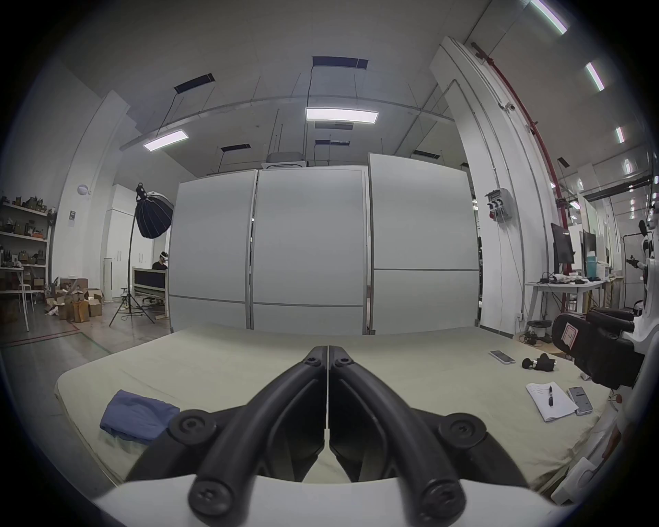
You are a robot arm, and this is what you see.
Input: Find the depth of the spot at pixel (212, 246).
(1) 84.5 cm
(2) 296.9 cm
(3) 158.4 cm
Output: 3
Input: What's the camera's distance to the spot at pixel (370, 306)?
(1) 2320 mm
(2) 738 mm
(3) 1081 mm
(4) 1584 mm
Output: 4
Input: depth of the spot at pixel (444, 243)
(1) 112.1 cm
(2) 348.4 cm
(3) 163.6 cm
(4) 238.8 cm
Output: 3
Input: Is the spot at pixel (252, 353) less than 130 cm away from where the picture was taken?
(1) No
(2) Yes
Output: 2
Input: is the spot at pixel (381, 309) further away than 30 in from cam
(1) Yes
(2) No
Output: 1
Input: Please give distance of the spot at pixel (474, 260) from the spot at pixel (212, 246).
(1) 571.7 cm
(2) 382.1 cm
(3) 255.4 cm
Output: 3
